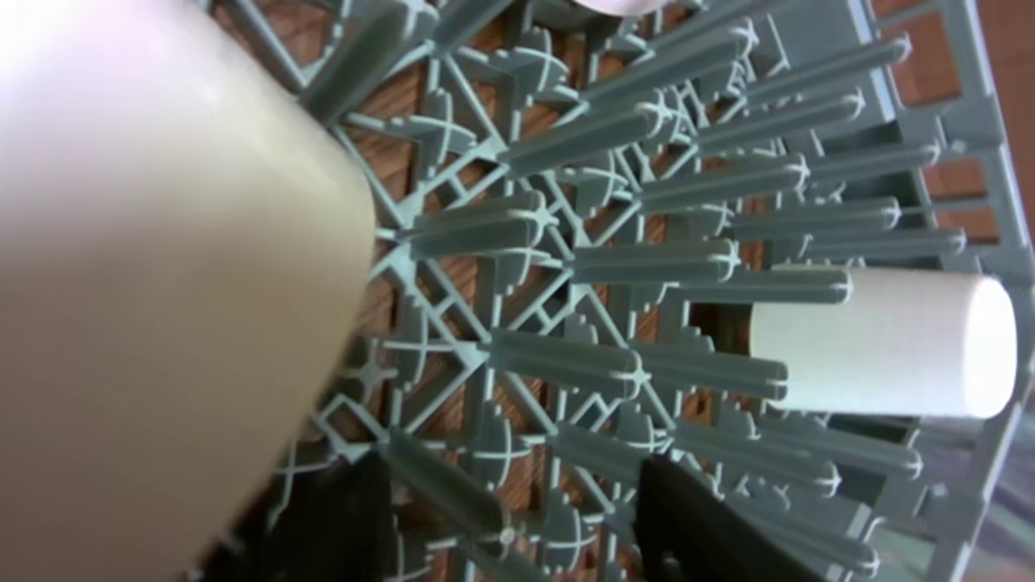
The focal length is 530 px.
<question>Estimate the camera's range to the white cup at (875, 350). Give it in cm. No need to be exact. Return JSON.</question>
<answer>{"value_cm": 22}</answer>
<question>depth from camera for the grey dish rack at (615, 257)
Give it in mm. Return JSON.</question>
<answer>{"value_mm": 204}</answer>
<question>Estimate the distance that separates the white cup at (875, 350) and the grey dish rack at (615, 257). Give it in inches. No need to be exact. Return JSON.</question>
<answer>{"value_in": 5}</answer>
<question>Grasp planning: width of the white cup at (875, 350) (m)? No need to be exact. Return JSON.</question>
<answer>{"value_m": 0.06}</answer>
